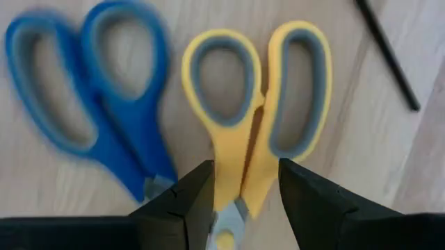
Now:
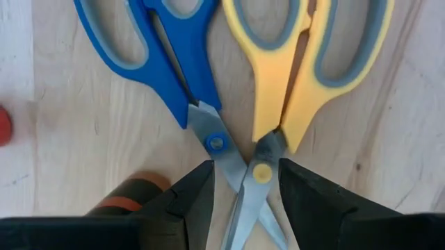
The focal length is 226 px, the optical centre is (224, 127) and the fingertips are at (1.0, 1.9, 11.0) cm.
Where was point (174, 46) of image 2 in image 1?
[127, 126]
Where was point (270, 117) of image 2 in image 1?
[229, 189]
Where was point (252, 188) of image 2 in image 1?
out of view
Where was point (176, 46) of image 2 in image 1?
[128, 126]
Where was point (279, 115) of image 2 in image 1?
[238, 185]
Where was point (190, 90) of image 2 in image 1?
[144, 165]
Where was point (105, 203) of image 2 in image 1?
out of view
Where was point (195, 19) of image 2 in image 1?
[145, 99]
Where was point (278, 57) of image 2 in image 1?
[235, 132]
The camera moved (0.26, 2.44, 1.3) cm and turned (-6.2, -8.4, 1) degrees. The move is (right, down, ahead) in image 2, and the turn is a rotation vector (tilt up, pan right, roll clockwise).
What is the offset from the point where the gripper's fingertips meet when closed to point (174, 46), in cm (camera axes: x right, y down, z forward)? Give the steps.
Same point in image 1: (127, 126)
Lens distortion: small
With the camera's turn undone = (127, 126) rotated by (6.2, 8.4, -1) degrees = (164, 103)
Parallax in y = 103 - 46 = 57 px
Pixels from centre = 103 - 127 = -24 px
Depth = (focal length * move down - pixels from centre * move ahead) / parallax = (226 * 2.44 - (-24) * 1.3) / 57 = (551.44 - (-31.2)) / 57 = 582.64 / 57 = 10.2 cm
Right of the camera = (x - centre x) * depth / focal length = (174 - 224) * 10.2 / 226 = -2.3 cm
Down from the camera = (y - centre y) * depth / focal length = (46 - 127) * 10.2 / 226 = -3.7 cm
From the fingertips = (right, down, depth) - fingertips = (-2.3, -3.7, 10.2) - (1.0, 1.9, 11.0) = (-3.3, -5.6, -0.8) cm
Between the fingers? no
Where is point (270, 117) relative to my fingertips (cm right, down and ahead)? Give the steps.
Same point in image 1: (229, 189)
Lens distortion: small
With the camera's turn undone = (229, 189) rotated by (6.2, 8.4, -1) degrees = (263, 164)
Parallax in y = 164 - 117 = 47 px
Pixels from centre = 164 - 127 = 37 px
Depth = (focal length * move down - pixels from centre * move ahead) / parallax = (226 * 2.44 - 37 * 1.3) / 47 = (551.44 - 48.1) / 47 = 503.34 / 47 = 10.7 cm
Right of the camera = (x - centre x) * depth / focal length = (270 - 224) * 10.7 / 226 = 2.2 cm
Down from the camera = (y - centre y) * depth / focal length = (117 - 127) * 10.7 / 226 = -0.5 cm
From the fingertips = (right, down, depth) - fingertips = (2.2, -0.5, 10.7) - (1.0, 1.9, 11.0) = (1.2, -2.4, -0.3) cm
Between the fingers? no
